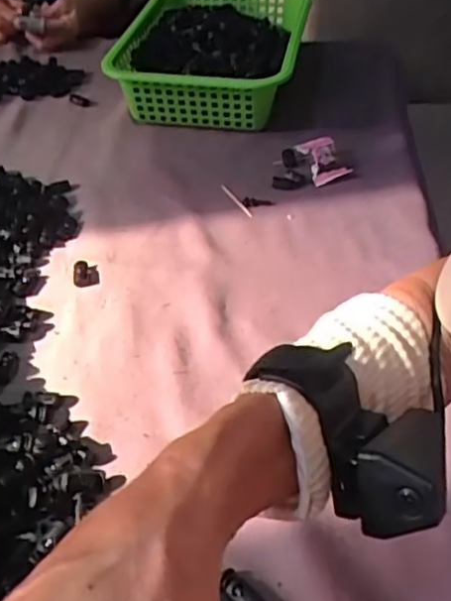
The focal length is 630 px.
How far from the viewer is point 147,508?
0.648 feet

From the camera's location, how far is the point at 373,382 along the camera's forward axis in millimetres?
298

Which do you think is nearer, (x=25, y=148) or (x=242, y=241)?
(x=242, y=241)

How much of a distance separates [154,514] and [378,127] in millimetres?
701

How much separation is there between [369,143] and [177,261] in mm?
301

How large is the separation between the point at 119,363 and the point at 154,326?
46mm

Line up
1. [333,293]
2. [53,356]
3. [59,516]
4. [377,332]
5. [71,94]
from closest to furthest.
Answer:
[377,332] → [59,516] → [53,356] → [333,293] → [71,94]

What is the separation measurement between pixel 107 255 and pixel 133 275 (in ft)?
0.13

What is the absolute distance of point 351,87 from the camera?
2.747ft

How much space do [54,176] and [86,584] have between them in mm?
558

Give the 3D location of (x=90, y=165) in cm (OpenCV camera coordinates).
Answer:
(-15.3, -15.4, 70.6)

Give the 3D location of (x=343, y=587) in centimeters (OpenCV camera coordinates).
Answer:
(6.8, 16.6, 37.3)

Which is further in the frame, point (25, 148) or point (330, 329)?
point (25, 148)

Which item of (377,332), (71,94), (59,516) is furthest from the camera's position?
(71,94)

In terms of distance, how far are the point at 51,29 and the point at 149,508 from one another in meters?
0.85

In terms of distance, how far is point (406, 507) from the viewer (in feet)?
0.78

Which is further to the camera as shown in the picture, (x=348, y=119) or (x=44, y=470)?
(x=348, y=119)

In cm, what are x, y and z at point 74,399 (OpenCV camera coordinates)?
(-11.4, 7.5, 47.7)

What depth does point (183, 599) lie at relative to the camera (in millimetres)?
179

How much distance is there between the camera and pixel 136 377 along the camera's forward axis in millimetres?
491

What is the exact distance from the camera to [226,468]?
0.22 m

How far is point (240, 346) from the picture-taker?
0.51 metres

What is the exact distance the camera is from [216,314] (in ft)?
1.75
